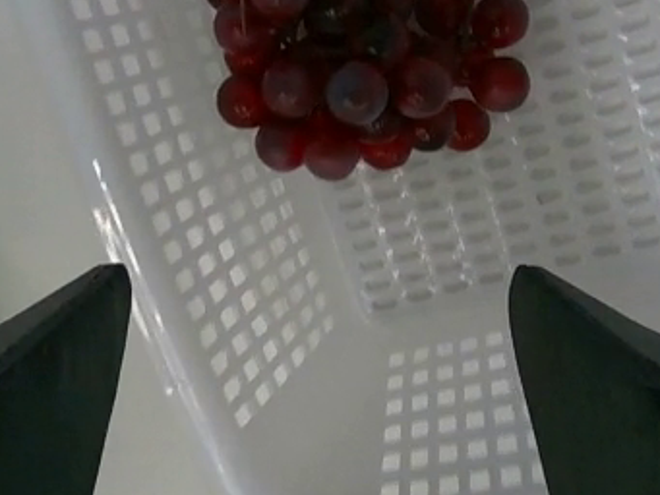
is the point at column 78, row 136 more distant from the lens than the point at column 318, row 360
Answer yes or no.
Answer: no
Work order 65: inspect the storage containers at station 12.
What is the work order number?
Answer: The work order number is 65.
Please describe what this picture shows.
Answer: The picture shows a bunch of dark red grapes in a white perforated plastic basket, with two dark gripper fingers visible at the left and right edges.
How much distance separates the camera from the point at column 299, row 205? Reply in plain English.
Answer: In camera coordinates, the point at column 299, row 205 has a depth of 13.0 inches.
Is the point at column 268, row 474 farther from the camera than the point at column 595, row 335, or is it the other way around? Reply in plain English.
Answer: Between the point at column 595, row 335 and the point at column 268, row 474, the one that lies farther from the camera is the point at column 268, row 474.
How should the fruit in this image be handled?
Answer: It should be grasped gently, with light pressure, to avoid crushing or detaching it.
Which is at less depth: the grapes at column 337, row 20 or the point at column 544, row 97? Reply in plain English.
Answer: From the camera's viewpoint, the closer of the grapes at column 337, row 20 and the point at column 544, row 97 is the grapes at column 337, row 20.
